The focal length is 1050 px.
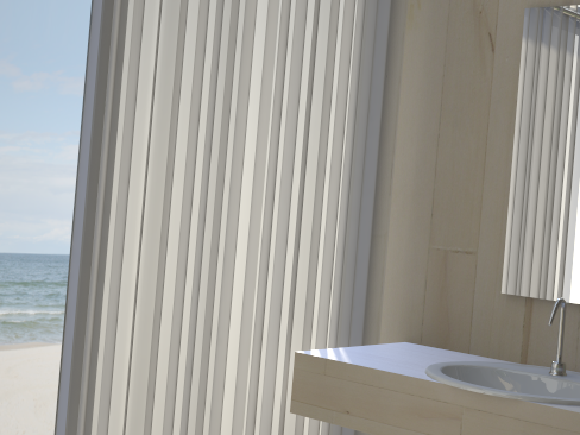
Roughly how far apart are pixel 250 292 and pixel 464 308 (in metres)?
0.73

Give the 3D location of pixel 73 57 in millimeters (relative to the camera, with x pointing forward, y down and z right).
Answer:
(13088, -1970, -2662)

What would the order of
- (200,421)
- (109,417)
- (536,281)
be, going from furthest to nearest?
(536,281), (200,421), (109,417)

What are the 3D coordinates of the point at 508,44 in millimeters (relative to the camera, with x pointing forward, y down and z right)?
(3207, -535, 674)

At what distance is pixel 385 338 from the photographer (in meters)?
3.49

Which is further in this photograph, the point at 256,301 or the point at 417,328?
the point at 417,328

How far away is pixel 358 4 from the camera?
325 cm

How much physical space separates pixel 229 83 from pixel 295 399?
0.92 m

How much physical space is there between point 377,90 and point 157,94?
2.82 ft

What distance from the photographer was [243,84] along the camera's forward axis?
9.53 feet

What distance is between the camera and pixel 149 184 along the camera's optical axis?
2.76 metres

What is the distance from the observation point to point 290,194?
307 cm

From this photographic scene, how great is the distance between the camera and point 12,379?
12998 millimetres

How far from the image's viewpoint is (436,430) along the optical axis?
2696 millimetres

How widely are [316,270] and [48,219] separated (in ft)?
34.0

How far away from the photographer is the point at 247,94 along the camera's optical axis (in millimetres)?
2902

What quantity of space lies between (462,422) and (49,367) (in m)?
11.2

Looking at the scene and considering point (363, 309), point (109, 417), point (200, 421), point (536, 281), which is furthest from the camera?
point (363, 309)

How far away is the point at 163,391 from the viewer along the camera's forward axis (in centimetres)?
280

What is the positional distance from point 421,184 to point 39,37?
10295 mm

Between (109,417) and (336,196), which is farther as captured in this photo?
(336,196)

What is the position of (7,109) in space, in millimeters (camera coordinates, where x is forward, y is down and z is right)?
(12775, -1289, -3364)

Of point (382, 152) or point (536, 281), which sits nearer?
point (536, 281)
